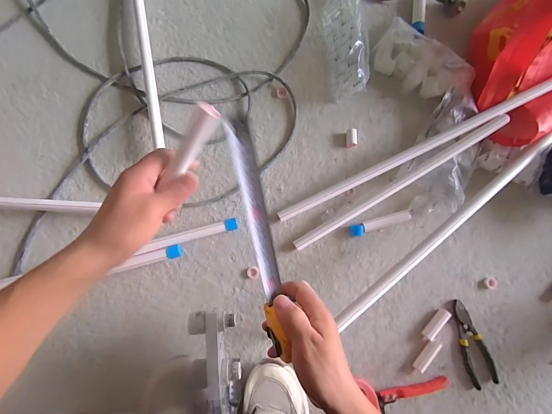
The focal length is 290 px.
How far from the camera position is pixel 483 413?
0.531 meters

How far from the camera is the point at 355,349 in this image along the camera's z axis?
1.741 ft

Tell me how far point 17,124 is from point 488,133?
35.57 inches

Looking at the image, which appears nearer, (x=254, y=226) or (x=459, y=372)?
(x=254, y=226)

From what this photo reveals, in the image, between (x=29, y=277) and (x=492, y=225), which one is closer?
(x=29, y=277)

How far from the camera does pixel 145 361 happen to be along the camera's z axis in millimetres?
501

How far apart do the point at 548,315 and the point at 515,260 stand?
0.120 m

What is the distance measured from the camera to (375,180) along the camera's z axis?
57.1cm

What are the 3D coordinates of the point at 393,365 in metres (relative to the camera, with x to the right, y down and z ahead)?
(0.220, 0.296, 0.534)

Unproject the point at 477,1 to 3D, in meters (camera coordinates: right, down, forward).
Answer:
(0.457, -0.466, 0.648)

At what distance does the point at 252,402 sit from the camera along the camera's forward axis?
46.1 centimetres

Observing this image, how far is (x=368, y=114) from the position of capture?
601 millimetres

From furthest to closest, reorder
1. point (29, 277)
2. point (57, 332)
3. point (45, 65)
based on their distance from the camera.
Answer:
1. point (45, 65)
2. point (57, 332)
3. point (29, 277)

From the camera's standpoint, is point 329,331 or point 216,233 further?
point 216,233

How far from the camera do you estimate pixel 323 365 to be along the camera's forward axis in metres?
0.288

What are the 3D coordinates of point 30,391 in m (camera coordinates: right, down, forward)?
(-0.427, 0.320, 0.496)

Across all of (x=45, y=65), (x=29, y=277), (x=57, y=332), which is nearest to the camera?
(x=29, y=277)

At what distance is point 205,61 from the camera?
0.591m

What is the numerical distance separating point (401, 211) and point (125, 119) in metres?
0.577

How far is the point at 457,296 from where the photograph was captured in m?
0.559

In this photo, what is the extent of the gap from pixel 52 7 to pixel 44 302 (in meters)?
0.651

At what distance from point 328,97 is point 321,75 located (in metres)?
0.052

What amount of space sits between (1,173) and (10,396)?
1.301 ft
